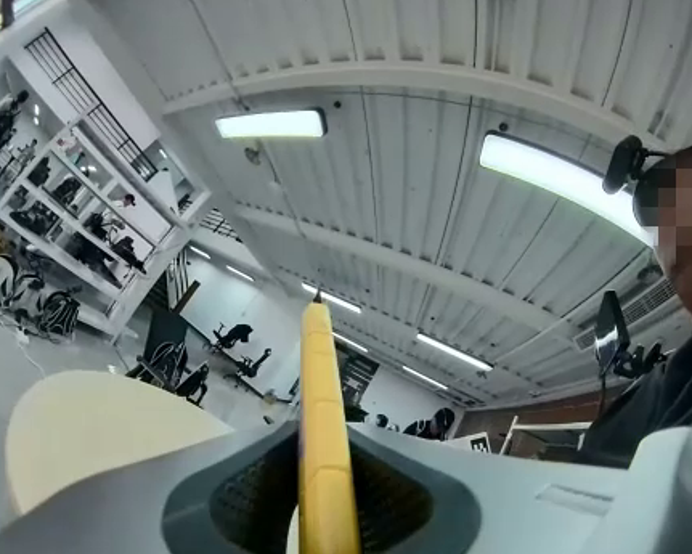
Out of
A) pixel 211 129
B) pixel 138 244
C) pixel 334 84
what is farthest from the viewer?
pixel 138 244

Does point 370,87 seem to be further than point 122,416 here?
Yes

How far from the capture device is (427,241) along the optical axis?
8.229 feet

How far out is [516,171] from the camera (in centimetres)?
112.6

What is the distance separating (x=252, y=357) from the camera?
499.3 centimetres

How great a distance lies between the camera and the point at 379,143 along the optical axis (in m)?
1.85

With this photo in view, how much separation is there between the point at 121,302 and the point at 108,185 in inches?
250.01

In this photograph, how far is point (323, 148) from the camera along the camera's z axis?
7.065ft

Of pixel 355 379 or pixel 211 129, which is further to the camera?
pixel 355 379

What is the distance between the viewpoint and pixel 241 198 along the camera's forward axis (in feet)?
12.15

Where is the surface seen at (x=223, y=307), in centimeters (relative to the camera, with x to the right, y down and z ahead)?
(-294.7, 71.1, 534.9)

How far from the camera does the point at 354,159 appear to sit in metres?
2.11

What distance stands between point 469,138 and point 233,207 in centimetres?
369.7

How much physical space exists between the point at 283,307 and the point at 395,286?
293.1 centimetres

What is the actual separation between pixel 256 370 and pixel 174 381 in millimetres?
3977

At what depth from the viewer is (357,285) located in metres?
4.29

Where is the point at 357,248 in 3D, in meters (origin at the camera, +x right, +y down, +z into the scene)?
(0.142, -0.360, 3.021)

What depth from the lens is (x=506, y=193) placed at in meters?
1.62

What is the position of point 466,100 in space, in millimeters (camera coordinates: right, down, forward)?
(746, -1067, 1259)

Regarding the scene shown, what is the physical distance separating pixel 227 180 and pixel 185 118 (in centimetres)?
114.1

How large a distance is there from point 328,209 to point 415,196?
3.787 feet

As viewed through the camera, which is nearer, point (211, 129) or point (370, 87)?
point (370, 87)

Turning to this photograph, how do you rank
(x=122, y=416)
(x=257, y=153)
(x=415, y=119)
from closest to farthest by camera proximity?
1. (x=122, y=416)
2. (x=415, y=119)
3. (x=257, y=153)
